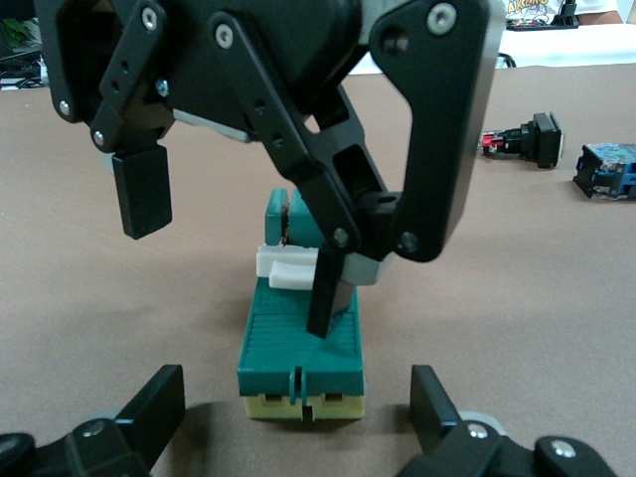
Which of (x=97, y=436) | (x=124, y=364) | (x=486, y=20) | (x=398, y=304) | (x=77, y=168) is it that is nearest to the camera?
(x=486, y=20)

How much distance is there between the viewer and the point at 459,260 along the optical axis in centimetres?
22.3

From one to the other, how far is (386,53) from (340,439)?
124 mm

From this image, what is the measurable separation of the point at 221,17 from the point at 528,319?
17.8 cm

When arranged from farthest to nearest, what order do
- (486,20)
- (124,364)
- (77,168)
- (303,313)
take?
1. (77,168)
2. (124,364)
3. (303,313)
4. (486,20)

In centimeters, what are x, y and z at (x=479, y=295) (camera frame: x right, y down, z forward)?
(8.2, 2.7, 19.8)

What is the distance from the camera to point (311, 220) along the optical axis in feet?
0.583

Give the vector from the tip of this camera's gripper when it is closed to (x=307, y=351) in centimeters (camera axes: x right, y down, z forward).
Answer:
(0.6, -2.5, -3.1)

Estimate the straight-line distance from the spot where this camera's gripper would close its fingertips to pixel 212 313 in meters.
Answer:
0.059

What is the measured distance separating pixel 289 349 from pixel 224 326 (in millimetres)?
62

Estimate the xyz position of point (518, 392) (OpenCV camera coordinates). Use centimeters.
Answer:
(7.8, 5.9, 15.1)

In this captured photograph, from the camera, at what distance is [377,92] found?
55.6cm

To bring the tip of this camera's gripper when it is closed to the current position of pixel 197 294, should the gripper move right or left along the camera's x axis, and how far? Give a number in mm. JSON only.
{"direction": "left", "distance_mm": 56}

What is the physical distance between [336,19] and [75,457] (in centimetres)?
12.4

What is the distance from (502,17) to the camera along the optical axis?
83mm

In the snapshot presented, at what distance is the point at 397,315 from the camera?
188mm

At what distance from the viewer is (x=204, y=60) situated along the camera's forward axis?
0.112 meters

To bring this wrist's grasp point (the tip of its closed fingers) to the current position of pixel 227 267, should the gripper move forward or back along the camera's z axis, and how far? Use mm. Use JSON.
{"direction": "forward", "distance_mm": 60}

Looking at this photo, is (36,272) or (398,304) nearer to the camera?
(398,304)

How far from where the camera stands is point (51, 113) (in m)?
0.518

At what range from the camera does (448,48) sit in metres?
0.080

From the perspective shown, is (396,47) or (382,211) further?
(382,211)

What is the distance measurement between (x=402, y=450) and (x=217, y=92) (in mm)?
133

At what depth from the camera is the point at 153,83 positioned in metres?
0.124

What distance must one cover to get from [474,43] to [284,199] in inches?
5.01

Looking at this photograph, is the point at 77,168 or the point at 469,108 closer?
the point at 469,108

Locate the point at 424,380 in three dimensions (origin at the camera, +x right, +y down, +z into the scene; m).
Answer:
(0.037, 0.048, 0.135)
